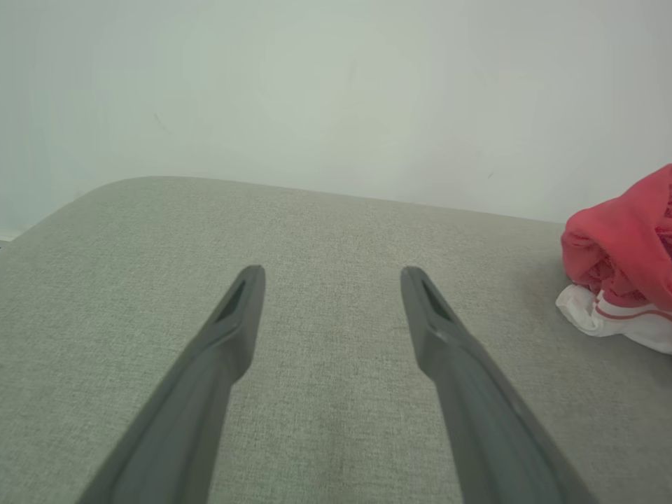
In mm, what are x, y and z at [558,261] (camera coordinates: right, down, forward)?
(215, 9, 336)

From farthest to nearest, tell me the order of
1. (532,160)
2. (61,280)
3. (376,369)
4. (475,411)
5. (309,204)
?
1. (532,160)
2. (309,204)
3. (61,280)
4. (376,369)
5. (475,411)

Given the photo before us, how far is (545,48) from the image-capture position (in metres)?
0.485

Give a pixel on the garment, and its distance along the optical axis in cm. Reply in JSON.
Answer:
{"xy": [663, 273], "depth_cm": 19.1}

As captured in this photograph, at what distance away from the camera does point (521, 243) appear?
362 millimetres

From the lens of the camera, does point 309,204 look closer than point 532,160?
Yes

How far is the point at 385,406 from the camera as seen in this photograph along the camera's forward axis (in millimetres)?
189

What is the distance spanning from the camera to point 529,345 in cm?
23.5

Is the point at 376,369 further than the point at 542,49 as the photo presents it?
No

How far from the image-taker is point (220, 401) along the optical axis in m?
0.073

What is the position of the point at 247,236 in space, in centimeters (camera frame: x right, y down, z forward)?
(-8.2, -1.4, 30.8)

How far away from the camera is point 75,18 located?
0.463 metres

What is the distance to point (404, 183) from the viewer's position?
598 mm

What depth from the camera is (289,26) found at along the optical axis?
473 millimetres

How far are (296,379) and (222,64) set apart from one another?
495mm

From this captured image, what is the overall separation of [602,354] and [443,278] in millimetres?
116

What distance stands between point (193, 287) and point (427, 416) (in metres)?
0.178

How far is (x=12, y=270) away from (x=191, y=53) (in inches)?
15.67
